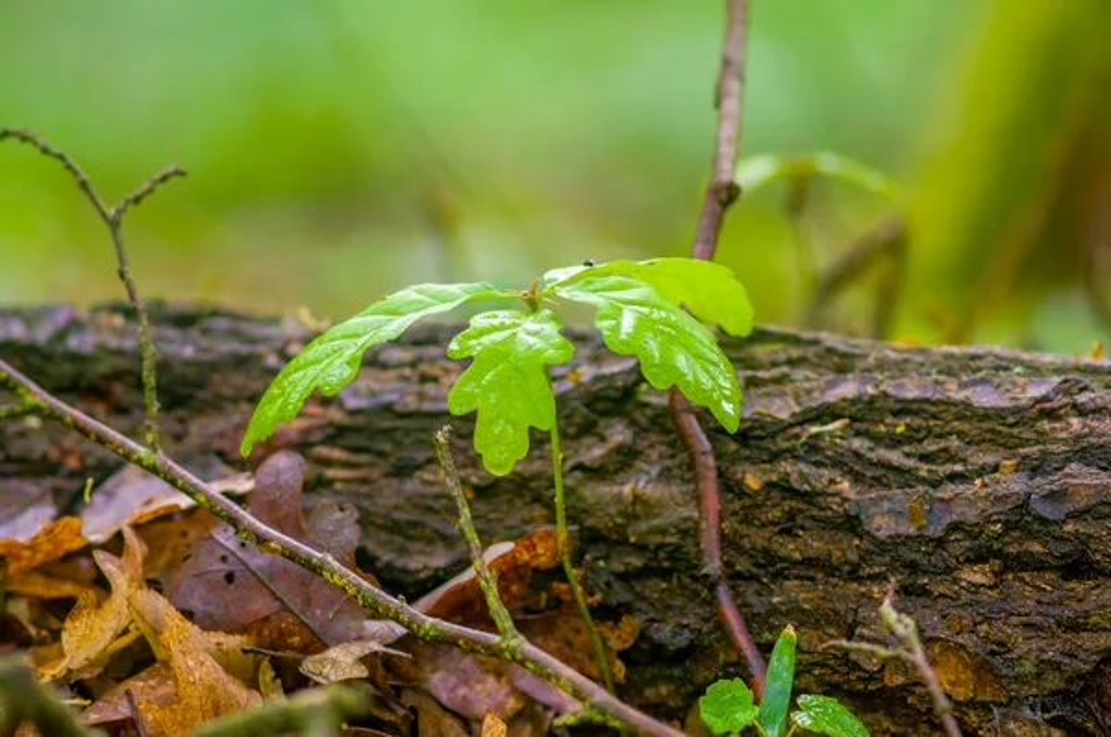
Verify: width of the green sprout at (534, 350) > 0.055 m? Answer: yes
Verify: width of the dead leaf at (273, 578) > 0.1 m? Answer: no
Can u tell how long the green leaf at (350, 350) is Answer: It's 0.074 m long.
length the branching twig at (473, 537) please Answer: 0.052 m end to end.
